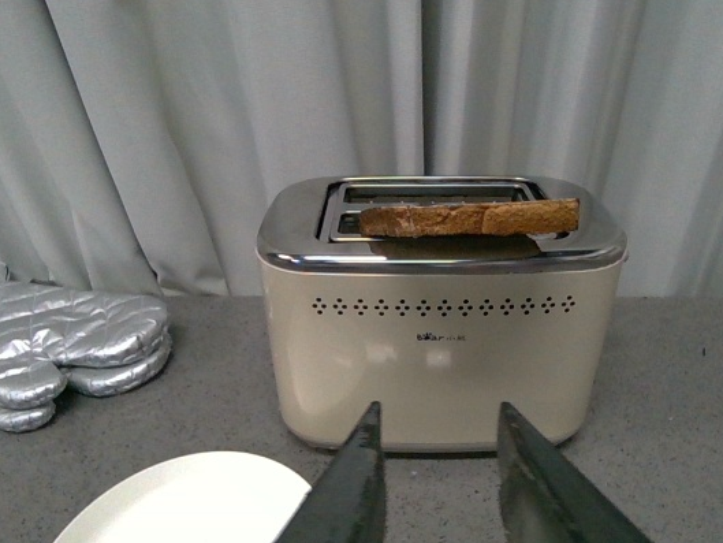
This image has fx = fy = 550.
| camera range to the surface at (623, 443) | 16.9 in |
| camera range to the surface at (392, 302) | 13.6 in |
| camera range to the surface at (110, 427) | 18.5 in |
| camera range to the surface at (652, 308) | 23.8 in |
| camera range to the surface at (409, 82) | 20.8 in |
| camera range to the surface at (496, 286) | 13.3 in |
